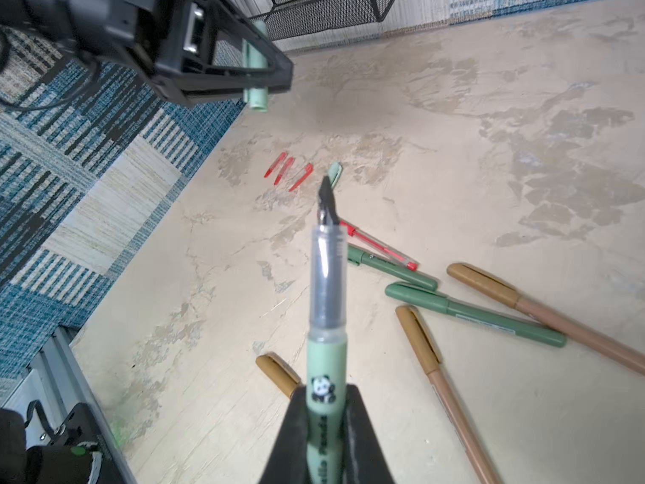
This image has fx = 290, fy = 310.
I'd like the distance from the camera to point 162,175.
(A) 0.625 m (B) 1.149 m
A
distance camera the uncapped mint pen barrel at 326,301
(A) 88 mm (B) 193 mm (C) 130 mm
A
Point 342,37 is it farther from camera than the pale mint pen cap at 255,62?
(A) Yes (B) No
A
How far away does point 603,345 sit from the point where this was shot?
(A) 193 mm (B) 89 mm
A
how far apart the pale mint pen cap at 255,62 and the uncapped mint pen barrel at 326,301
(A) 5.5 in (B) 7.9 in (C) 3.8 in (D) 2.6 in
B
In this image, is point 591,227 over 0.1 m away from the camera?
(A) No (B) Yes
B
